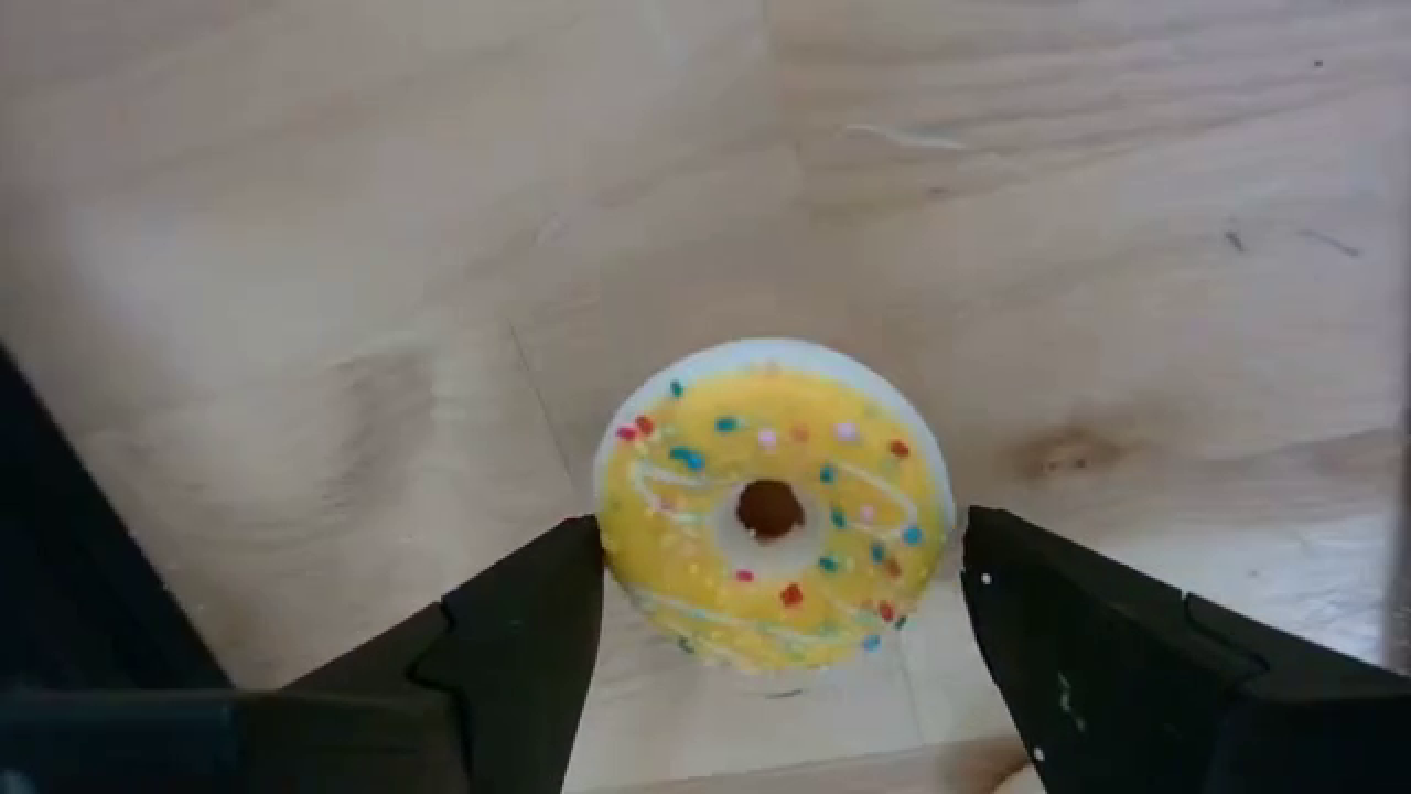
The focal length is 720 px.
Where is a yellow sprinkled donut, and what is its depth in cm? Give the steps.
Pixel: (772, 488)
Edge pixels: (725, 344), (822, 665)
Apparent span = sqrt((822 - 725)**2 + (665 - 344)**2) = 335 px
Real span ~ 5.0 cm
Depth = focal length * real span / apparent span = 720 * 5.0 / 335 = 10.7 cm
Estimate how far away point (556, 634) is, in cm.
8.2
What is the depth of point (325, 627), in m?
0.157
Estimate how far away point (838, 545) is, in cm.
10.1
